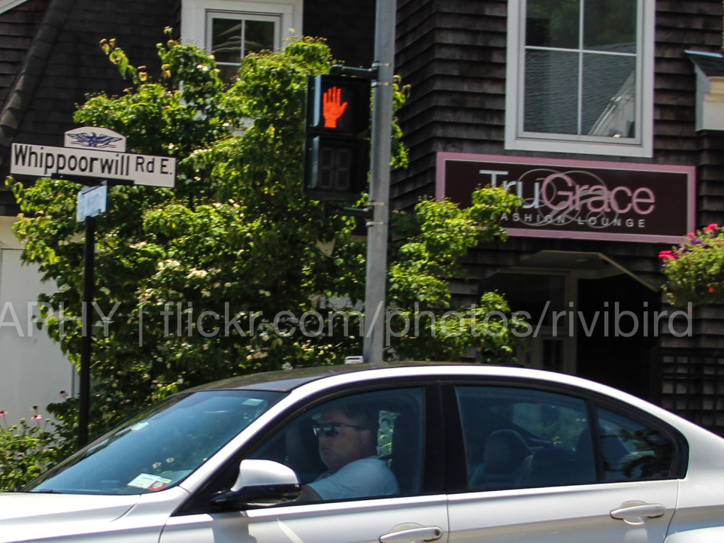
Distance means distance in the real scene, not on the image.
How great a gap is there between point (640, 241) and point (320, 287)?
5578 millimetres

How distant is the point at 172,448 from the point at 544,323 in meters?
13.4

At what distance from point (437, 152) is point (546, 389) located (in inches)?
384

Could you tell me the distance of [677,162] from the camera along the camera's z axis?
643 inches

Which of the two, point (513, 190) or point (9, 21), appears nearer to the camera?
point (513, 190)

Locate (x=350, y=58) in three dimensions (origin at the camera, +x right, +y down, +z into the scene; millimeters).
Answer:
(-153, -2539, 17494)

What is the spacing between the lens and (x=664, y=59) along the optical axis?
1641 cm

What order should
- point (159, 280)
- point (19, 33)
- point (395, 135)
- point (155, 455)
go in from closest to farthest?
1. point (155, 455)
2. point (159, 280)
3. point (395, 135)
4. point (19, 33)

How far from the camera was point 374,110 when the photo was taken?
9.87 metres

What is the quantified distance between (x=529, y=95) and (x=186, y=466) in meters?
11.4

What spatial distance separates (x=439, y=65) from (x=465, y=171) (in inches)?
47.5

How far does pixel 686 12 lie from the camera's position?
16479 mm

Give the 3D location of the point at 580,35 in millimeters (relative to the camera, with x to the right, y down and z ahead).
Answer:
(2348, -2562, 16271)

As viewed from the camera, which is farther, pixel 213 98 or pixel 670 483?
pixel 213 98

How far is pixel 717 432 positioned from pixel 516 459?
1151 centimetres

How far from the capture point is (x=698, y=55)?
53.8ft

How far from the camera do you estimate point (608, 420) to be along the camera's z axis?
239 inches

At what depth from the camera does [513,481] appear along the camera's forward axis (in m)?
5.68

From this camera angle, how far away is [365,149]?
31.4 ft

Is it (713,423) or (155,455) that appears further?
(713,423)

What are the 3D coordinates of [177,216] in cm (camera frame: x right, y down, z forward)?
(-143, -43, 1116)

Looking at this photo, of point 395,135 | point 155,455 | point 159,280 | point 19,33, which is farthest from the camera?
point 19,33

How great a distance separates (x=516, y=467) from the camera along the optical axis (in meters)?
5.73
